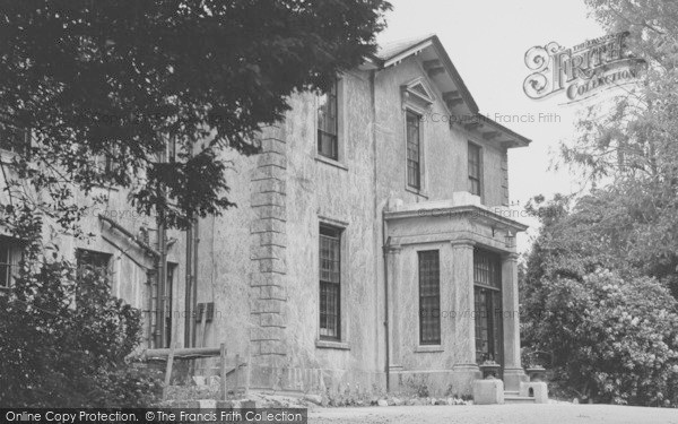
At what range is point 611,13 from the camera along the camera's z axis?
29.7m

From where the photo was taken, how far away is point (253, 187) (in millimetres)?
20812

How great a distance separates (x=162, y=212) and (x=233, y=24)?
2.51 m

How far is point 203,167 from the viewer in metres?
10.8

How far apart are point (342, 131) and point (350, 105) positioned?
0.73 metres

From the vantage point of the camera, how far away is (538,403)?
22.9 meters

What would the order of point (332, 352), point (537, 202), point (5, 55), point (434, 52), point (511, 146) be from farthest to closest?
point (537, 202) → point (511, 146) → point (434, 52) → point (332, 352) → point (5, 55)

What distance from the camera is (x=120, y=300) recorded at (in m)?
9.87

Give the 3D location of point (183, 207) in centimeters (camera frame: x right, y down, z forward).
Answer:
(-168, -5, 1095)

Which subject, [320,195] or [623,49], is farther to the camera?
[623,49]

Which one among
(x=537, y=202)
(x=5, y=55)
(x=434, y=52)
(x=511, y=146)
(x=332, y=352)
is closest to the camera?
(x=5, y=55)

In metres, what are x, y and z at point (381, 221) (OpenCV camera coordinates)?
(1.01, 0.21, 23.97)

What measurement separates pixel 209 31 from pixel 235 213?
11.5m

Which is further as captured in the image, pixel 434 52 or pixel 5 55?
pixel 434 52

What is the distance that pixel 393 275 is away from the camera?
23.7 m

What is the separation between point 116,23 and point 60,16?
1.73 feet

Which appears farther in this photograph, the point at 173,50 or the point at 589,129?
the point at 589,129

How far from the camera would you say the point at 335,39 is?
10.3m

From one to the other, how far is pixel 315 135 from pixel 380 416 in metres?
8.15

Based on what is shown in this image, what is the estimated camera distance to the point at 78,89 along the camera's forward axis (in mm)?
9891

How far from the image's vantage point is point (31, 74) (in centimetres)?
984

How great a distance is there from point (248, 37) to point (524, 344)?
2375 cm

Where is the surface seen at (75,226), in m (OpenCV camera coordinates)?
(-2.88, 0.16, 11.01)
